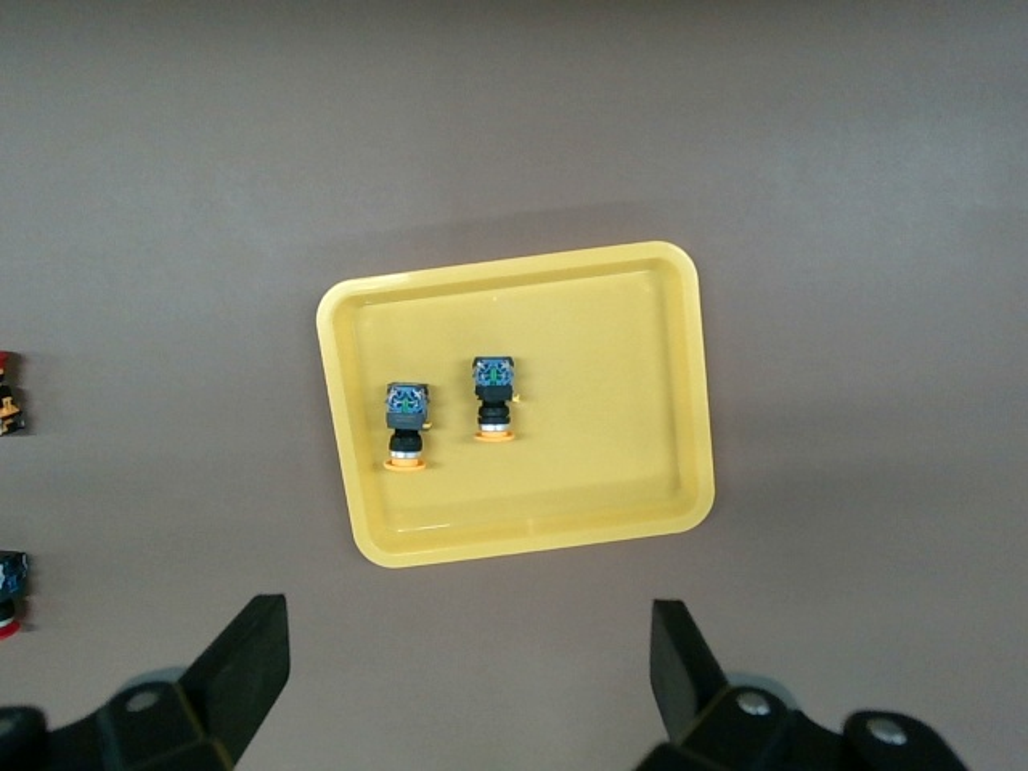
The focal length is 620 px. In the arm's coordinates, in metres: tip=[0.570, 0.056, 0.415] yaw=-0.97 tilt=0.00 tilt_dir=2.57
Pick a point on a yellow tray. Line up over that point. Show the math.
Yellow tray: pixel (607, 461)
Going straight down, the gripper lands at: (502, 404)
Error right in the picture ≈ 0.098 m
Error up in the picture ≈ -0.061 m
Picture right, in the arm's axes = (cos(yaw), sin(yaw)) = (cos(-0.97), sin(-0.97)) = (0.565, -0.825)
Picture up, in the arm's axes = (-sin(yaw), cos(yaw)) = (0.825, 0.565)
Move = error right × picture right + error up × picture up = 0.098 × (0.565, -0.825) + (-0.061) × (0.825, 0.565) = (0.005, -0.115) m
New position = tip + move = (0.570, 0.056) + (0.005, -0.115) = (0.575, -0.059) m
Distance to move = √(0.005² + (-0.115)²) = 0.115 m
Lined up before the move (within 0.02 m)? 0.115 ≥ 0.02, so no
